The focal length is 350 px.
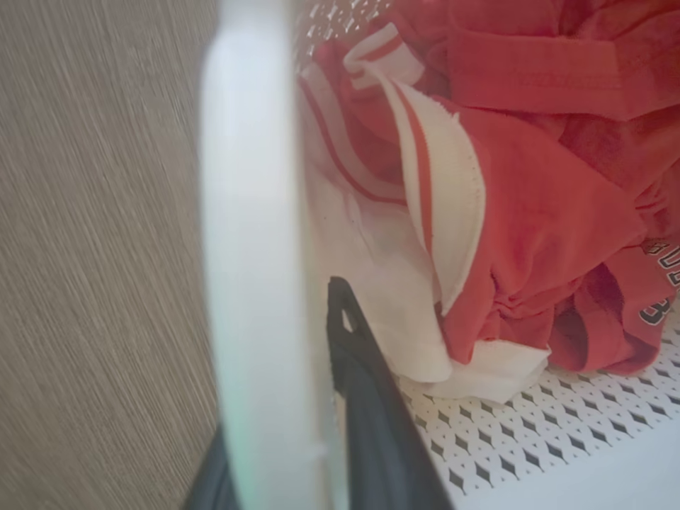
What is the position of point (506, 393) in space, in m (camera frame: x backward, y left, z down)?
(-0.182, -0.085, 0.071)

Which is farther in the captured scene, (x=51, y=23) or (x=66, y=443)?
(x=66, y=443)

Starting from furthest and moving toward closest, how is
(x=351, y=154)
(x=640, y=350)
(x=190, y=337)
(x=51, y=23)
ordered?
(x=190, y=337), (x=640, y=350), (x=51, y=23), (x=351, y=154)

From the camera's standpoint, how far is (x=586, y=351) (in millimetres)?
189

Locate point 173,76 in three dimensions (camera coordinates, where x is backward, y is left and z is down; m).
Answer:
(-0.186, 0.094, -0.101)

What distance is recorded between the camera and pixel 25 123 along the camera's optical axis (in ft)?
0.578

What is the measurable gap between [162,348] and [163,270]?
2.22 inches

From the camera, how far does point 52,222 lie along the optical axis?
0.194 metres

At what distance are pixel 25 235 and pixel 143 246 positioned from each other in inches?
2.57

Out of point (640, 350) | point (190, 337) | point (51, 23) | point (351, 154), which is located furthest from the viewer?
point (190, 337)

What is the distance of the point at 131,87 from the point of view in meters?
0.183

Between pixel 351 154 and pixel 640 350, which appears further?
pixel 640 350

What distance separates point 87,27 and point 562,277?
27.2cm

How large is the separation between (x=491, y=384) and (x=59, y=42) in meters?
0.289

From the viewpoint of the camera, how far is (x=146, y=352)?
0.761 feet

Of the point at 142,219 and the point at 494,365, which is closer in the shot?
the point at 494,365

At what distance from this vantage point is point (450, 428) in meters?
0.171

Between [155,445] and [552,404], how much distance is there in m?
0.266

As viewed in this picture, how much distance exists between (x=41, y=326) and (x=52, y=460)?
0.109 meters

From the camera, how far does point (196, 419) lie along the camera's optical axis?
0.255 m

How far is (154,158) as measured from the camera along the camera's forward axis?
197mm

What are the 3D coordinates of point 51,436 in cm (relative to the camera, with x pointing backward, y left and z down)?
(-23.3, 20.4, 12.9)

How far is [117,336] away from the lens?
0.224 m
